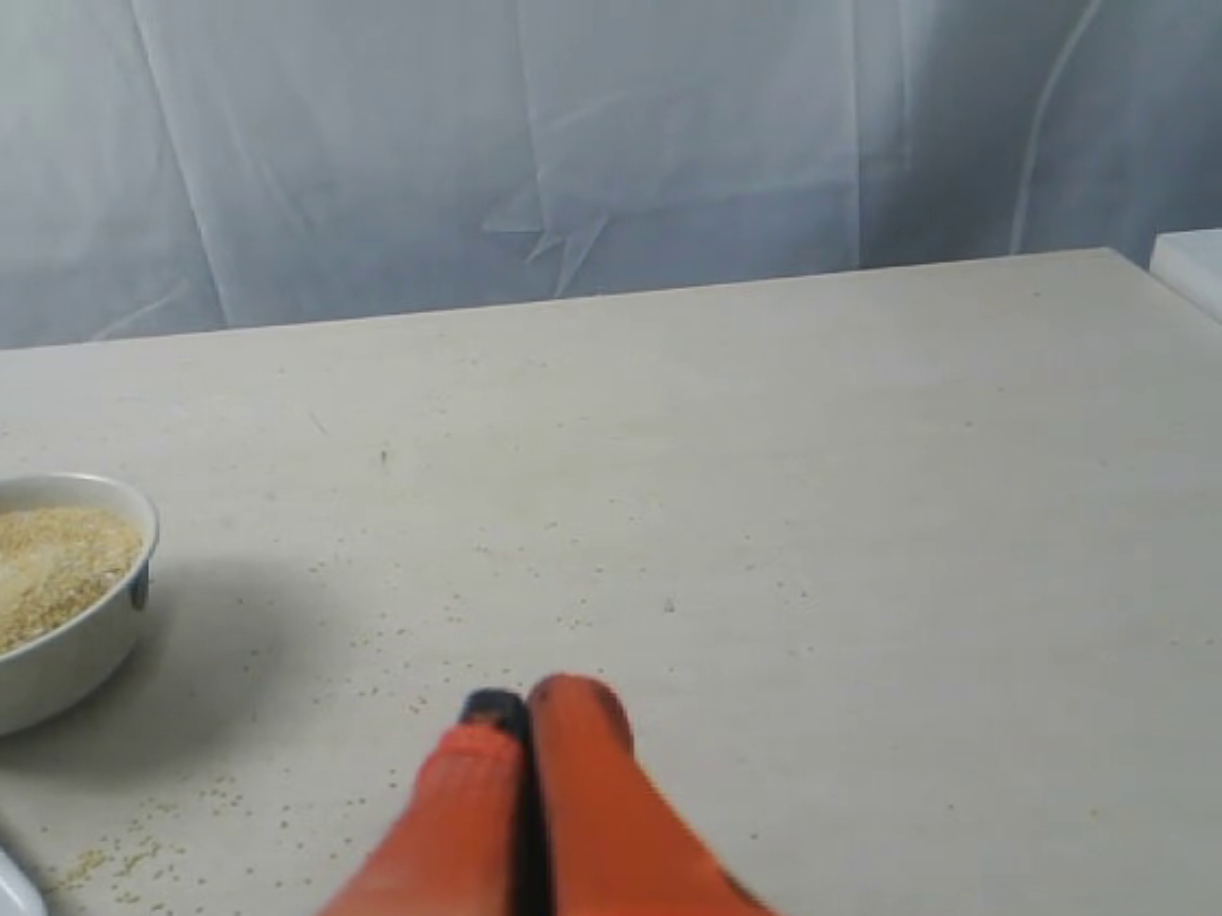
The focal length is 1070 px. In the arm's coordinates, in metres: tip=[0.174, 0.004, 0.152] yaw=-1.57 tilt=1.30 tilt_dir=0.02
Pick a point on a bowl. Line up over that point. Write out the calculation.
Bowl: pixel (5, 665)
Where the gripper would land: below the image
Error right in the image ≈ -0.166 m
Error up in the image ≈ 0.162 m
Image right, in the arm's axes = (cos(yaw), sin(yaw)) = (cos(-1.57), sin(-1.57)) = (0.001, -1.000)
Image up, in the arm's axes = (-sin(yaw), cos(yaw)) = (1.000, 0.001)
Move = error right * image right + error up * image up = -0.166 * (0.001, -1.000) + 0.162 * (1.000, 0.001) = (0.162, 0.166) m
Goal = tip + move = (0.174, 0.004) + (0.162, 0.166) = (0.336, 0.170) m
Distance to move = sqrt(0.162^2 + 0.166^2) = 0.232 m
Lined up to begin with (within 0.02 m)? 0.232 >= 0.02, so no
